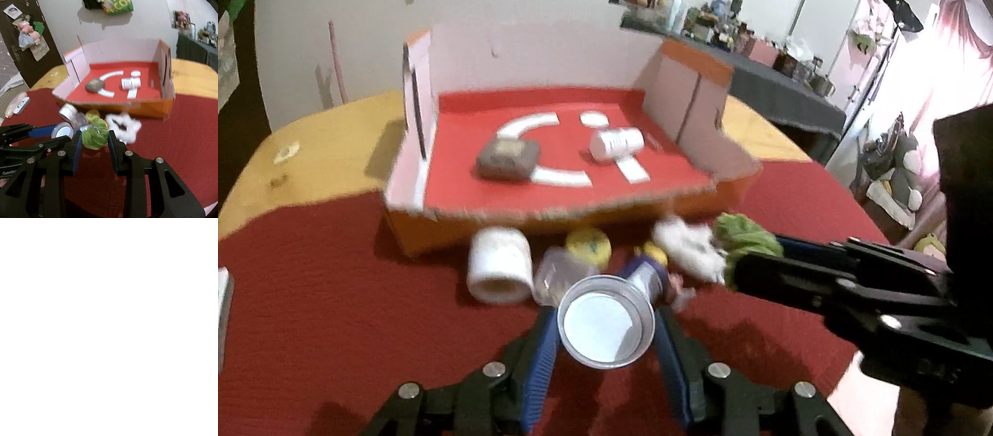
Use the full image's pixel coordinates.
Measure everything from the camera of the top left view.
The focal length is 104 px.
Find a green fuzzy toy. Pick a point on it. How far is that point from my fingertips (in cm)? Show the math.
Where the fingertips would meet: pixel (95, 135), depth ≈ 12.9 cm
Green fuzzy toy: pixel (95, 138), depth ≈ 10.8 cm
Forward = object depth − fingertip depth = 10.8 − 12.9 = -2.1 cm
Right of the fingertips ≈ 0.0 cm
Down from the fingertips ≈ -0.3 cm
Total distance = √(forward² + right² + down²) = √((-2.1)² + 0.0² + (-0.3)²) = 2.1 cm
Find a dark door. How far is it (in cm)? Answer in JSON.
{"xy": [36, 69], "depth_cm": 126.0}
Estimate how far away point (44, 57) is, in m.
1.35
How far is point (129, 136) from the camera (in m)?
0.15
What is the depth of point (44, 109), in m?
0.31
